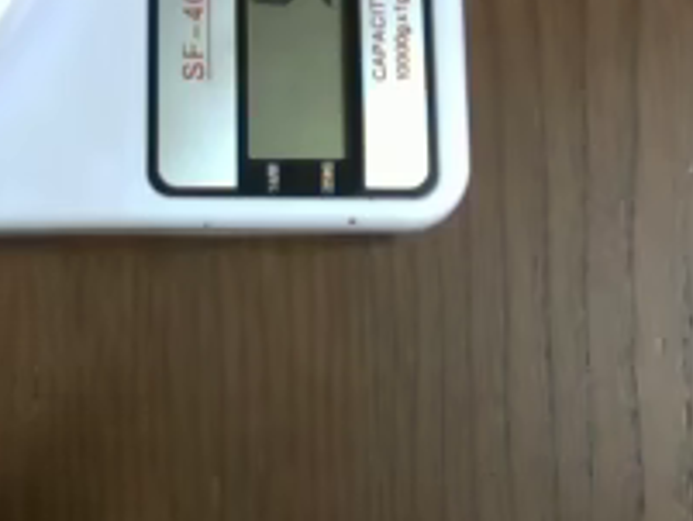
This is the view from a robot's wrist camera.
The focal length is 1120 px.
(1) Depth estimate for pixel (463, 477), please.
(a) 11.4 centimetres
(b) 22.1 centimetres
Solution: b
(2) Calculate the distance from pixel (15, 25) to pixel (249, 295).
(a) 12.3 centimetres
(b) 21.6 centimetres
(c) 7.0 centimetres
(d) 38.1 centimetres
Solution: c
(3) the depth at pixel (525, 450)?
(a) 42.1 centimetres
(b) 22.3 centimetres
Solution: b
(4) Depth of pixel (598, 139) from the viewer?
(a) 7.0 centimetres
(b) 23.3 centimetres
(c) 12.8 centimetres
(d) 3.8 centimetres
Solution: b
